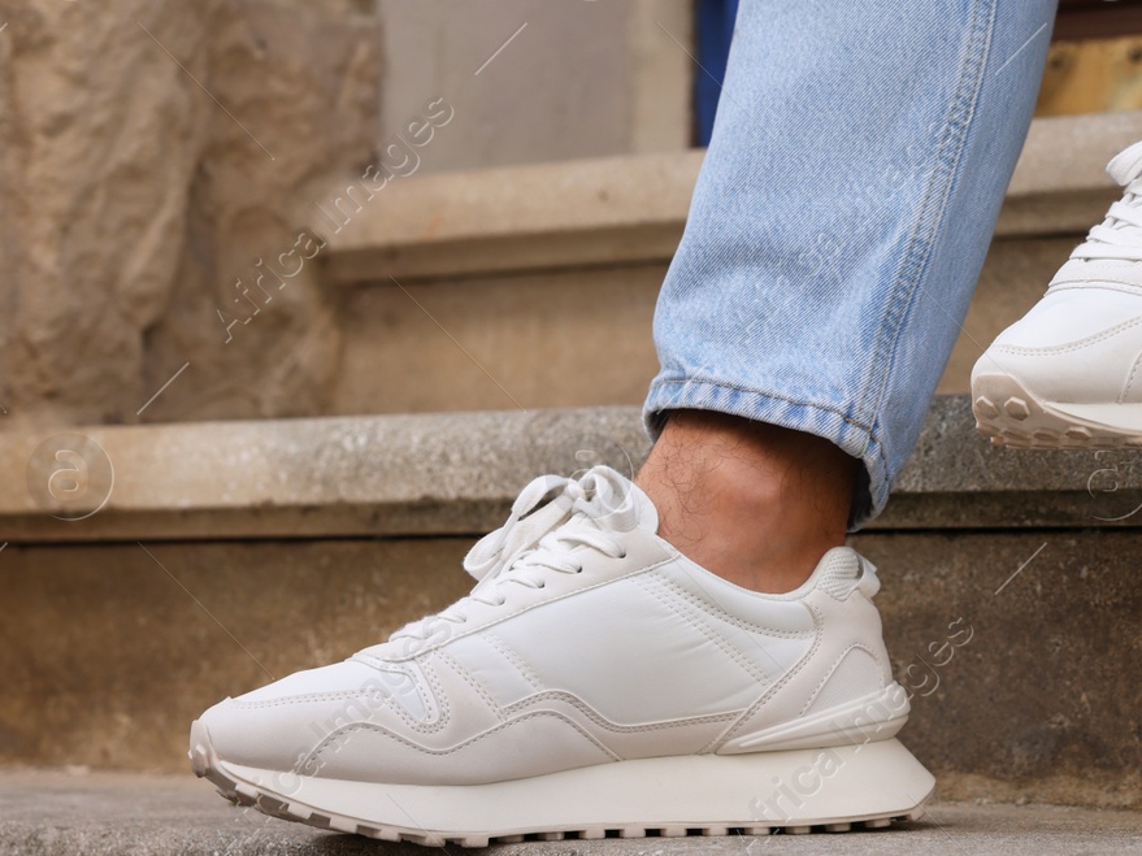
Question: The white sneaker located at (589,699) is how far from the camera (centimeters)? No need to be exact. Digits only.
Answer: 110

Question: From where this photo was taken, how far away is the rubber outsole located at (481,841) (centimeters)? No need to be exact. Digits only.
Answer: 109

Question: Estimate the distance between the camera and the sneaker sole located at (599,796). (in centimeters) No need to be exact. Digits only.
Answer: 111

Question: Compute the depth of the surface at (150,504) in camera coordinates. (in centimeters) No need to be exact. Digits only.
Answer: 155

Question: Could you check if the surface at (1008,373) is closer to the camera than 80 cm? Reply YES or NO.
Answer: NO

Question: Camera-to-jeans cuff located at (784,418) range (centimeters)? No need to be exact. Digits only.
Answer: 112

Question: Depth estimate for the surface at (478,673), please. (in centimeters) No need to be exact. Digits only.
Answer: 109

